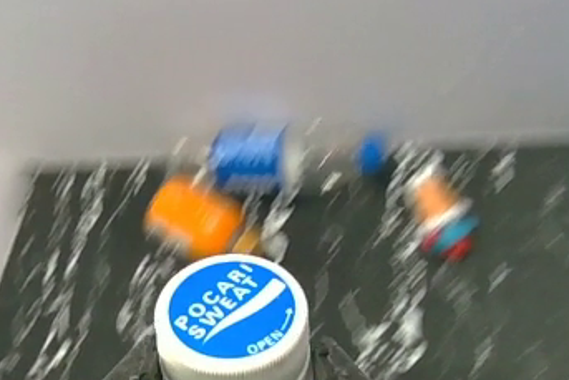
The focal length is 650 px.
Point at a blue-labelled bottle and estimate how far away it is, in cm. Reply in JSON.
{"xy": [254, 155], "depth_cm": 64.2}
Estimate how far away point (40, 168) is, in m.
0.88
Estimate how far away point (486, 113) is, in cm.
56.4
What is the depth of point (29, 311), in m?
0.78
